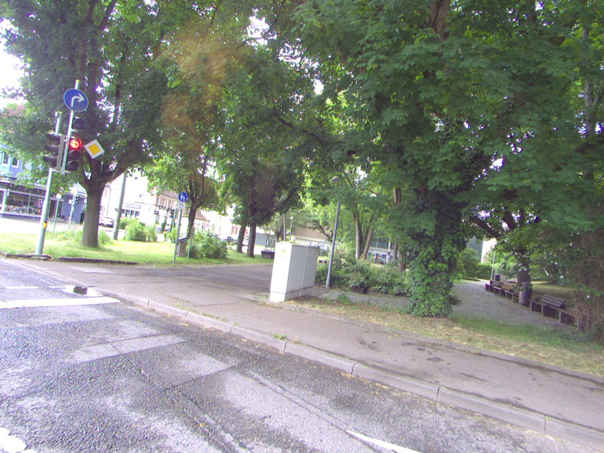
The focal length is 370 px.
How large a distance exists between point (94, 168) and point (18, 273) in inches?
331

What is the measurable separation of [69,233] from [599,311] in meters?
22.2

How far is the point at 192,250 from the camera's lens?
19355 millimetres

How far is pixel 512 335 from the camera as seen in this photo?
320 inches

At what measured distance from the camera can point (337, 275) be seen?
14699mm

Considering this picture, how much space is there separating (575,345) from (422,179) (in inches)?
179

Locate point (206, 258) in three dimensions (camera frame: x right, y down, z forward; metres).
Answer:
(-5.16, 1.66, 20.29)

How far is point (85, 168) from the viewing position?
17029mm

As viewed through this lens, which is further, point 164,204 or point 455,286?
point 164,204

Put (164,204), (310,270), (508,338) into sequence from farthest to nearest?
(164,204), (310,270), (508,338)

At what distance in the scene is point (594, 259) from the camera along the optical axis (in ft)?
20.6

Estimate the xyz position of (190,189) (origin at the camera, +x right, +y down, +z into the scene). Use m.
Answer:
(-9.22, -2.93, 30.99)

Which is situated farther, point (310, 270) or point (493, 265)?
point (493, 265)

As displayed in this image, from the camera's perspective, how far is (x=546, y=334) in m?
8.63

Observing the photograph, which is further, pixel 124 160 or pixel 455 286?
pixel 124 160

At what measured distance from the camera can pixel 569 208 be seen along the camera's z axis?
594 centimetres

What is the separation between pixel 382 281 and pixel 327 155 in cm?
746

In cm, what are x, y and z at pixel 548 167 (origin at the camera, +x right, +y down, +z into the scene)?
(417, -95, 625)

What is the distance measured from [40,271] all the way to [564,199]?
431 inches

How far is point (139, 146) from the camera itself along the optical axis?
48.1ft

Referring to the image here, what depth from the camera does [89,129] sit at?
15.2m

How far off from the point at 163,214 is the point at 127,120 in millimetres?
52950

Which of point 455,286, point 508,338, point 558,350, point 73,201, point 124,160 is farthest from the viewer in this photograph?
point 73,201
